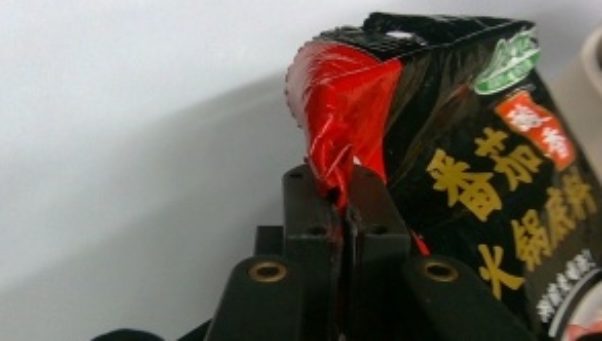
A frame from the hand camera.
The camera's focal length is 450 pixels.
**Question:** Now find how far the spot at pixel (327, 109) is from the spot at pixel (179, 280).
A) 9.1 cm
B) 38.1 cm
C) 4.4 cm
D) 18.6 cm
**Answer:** A

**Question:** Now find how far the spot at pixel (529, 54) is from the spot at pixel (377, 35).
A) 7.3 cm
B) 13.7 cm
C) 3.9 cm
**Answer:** A

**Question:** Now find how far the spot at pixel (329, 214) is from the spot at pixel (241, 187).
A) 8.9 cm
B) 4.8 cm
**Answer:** A

